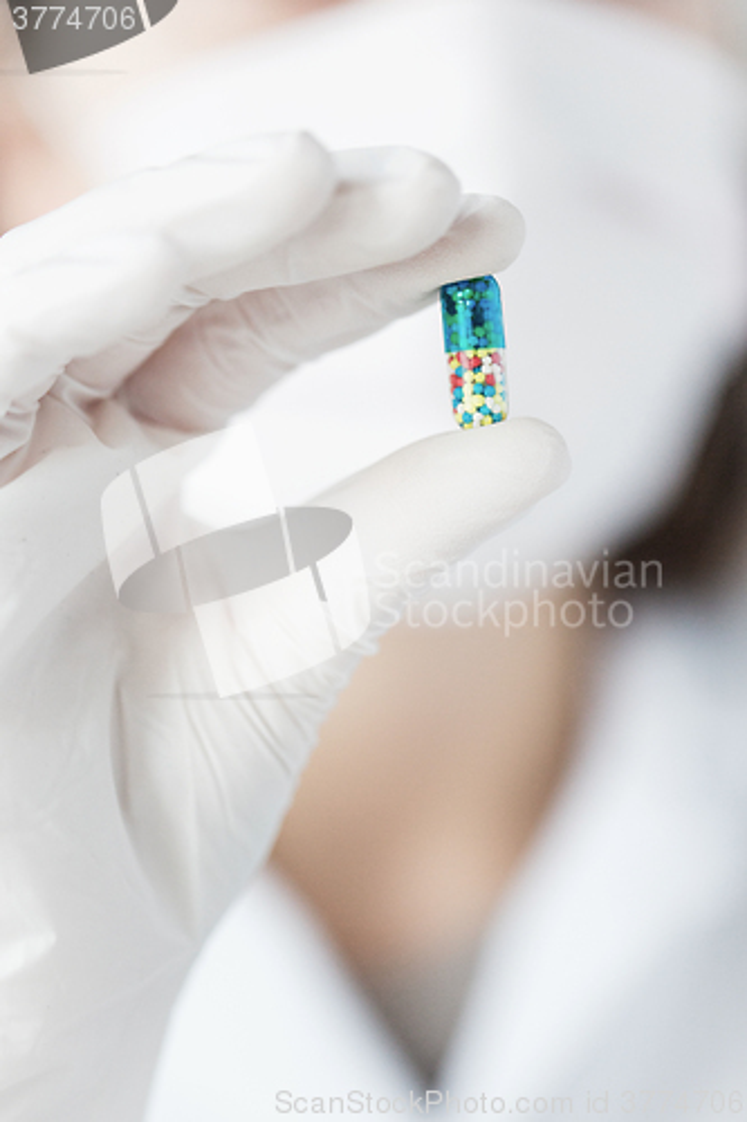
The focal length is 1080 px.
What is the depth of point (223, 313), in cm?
15.9
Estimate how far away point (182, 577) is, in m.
0.168
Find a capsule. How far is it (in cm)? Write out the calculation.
Location: (476, 351)
Edges: (469, 281), (481, 425)
Size in pixels = sqrt((481 - 469)^2 + (425 - 281)^2) = 144 px
Physical size ≈ 2.0 cm
Depth = focal length * physical size / size in pixels = 1080 * 2.0 / 144 = 15.0 cm
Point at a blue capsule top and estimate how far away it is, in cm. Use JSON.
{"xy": [472, 315], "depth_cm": 14.7}
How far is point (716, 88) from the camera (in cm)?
21.0
